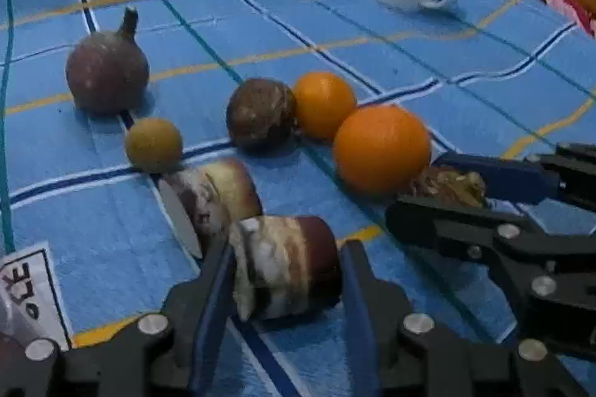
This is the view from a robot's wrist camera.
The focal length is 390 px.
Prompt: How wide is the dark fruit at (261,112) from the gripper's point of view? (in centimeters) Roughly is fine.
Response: Maybe 4 centimeters.

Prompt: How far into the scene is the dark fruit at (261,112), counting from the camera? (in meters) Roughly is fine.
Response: About 0.19 meters.

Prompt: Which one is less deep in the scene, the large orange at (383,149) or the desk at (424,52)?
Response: The large orange.

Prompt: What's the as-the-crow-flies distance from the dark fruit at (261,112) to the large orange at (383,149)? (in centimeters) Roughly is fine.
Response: Straight line: 6 centimeters.

